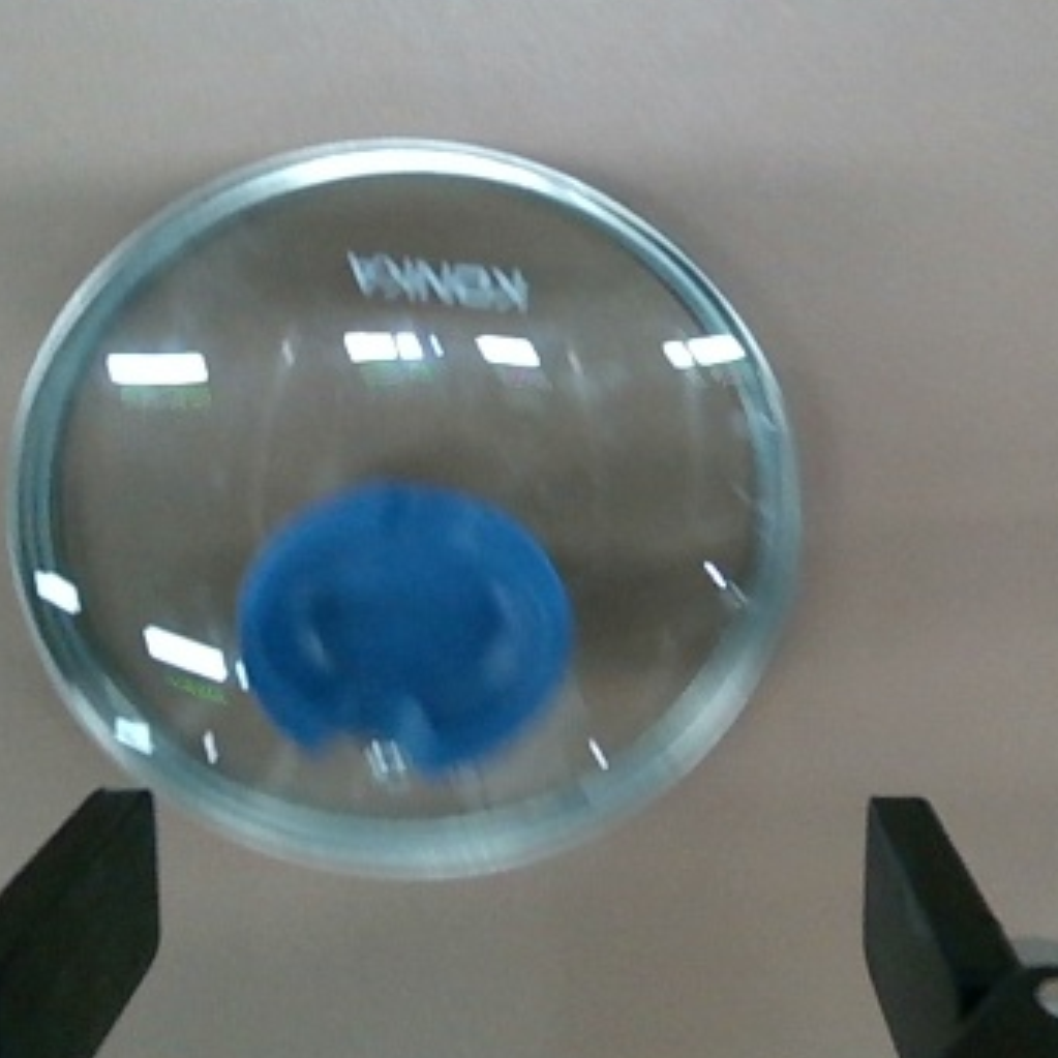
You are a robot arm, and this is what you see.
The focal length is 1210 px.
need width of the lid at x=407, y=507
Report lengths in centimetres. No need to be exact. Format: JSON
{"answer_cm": 17}
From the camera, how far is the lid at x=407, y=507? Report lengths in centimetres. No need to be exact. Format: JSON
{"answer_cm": 22}
